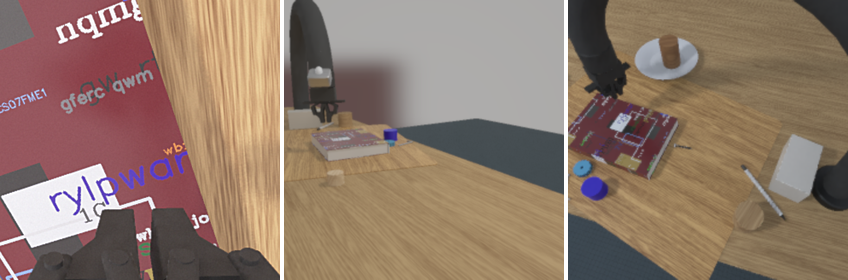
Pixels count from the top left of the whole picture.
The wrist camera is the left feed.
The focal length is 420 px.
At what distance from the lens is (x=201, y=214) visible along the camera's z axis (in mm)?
181

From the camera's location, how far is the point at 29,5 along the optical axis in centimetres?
13.8

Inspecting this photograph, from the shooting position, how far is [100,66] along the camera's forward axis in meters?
0.149

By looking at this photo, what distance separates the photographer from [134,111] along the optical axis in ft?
0.517

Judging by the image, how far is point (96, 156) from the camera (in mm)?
165

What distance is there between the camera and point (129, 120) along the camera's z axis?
0.521ft

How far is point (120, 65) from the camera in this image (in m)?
0.149

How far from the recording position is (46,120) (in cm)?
15.7

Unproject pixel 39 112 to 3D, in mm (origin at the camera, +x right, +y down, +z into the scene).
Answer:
(-37, -10, 155)

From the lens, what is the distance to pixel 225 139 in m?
0.195
